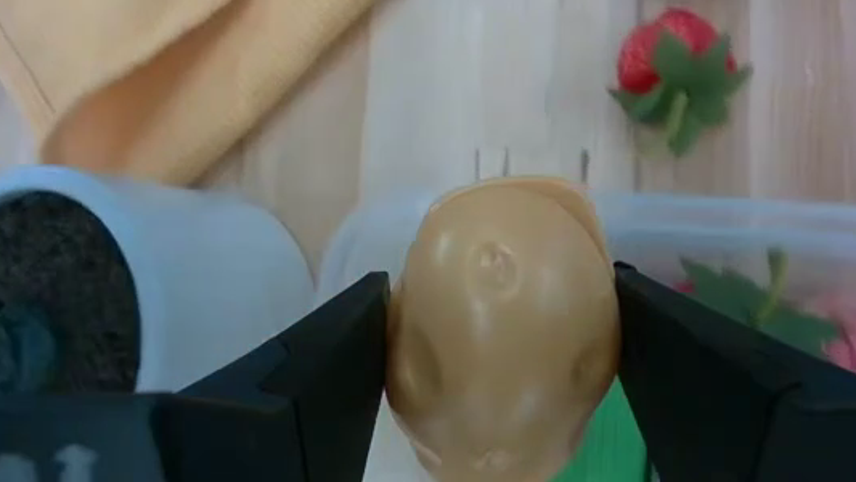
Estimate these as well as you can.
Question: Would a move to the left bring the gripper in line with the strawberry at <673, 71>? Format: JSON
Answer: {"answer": false}

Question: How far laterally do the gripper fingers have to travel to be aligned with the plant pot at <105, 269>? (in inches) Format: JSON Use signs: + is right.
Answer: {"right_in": -3.8}

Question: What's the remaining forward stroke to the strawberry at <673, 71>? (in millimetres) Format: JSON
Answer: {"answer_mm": 48}

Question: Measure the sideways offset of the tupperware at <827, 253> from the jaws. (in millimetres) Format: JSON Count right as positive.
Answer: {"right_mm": 101}

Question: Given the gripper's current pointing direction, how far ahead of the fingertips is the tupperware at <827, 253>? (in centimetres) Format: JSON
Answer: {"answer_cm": 4.0}

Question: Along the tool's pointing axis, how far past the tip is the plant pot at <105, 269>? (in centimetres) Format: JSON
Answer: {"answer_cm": 2.0}

